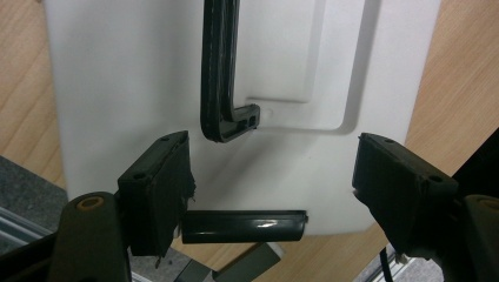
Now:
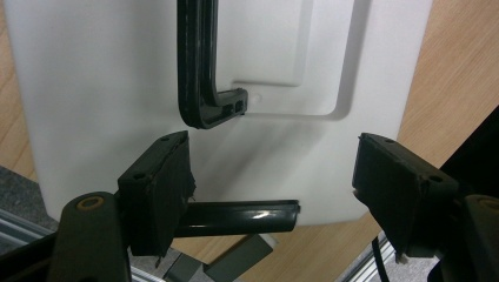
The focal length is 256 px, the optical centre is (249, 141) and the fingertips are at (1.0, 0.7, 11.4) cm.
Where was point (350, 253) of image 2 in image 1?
[357, 264]
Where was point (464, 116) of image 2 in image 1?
[469, 132]
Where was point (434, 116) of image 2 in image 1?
[440, 132]
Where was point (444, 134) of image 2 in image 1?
[449, 149]
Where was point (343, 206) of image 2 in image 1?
[349, 217]
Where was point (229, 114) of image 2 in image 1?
[243, 128]
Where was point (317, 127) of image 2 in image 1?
[325, 141]
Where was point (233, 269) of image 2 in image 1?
[242, 277]
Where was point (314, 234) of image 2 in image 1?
[321, 244]
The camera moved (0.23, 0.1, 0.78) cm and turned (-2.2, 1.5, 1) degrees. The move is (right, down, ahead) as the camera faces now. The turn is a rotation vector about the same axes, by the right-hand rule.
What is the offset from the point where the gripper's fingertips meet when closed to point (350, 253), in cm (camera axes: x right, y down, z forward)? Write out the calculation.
In image 1: (357, 264)
Lens distortion: small
Without the rotation = (357, 264) rotated by (2.2, -1.5, -1) degrees = (349, 249)
Disparity in y = 249 - 253 = -4 px, too small to triangulate
Depth by eye: about 19.0 cm
Right of the camera = (x - centre x) * depth / focal length = (350 - 249) * 19.0 / 256 = 7.5 cm
Down from the camera = (y - centre y) * depth / focal length = (253 - 141) * 19.0 / 256 = 8.3 cm
Offset = (right, down, depth) - fingertips = (7.5, 8.3, 19.0) - (1.0, 0.7, 11.4) = (6.5, 7.6, 7.6) cm
If I closed now, would that point be between the fingertips? no
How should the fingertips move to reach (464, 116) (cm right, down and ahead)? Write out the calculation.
In image 1: (469, 132)
Lens distortion: small
Without the rotation = (469, 132) rotated by (2.2, -1.5, -1) degrees = (458, 119)
Disparity in x = 458 - 464 = -6 px, too small to triangulate
Depth by eye: about 17.3 cm
Right of the camera: about 14.7 cm
Down from the camera: about -1.7 cm
Offset = (right, down, depth) - fingertips = (14.7, -1.7, 17.3) - (1.0, 0.7, 11.4) = (13.7, -2.4, 5.9) cm
If I closed now, would that point be between the fingertips? no
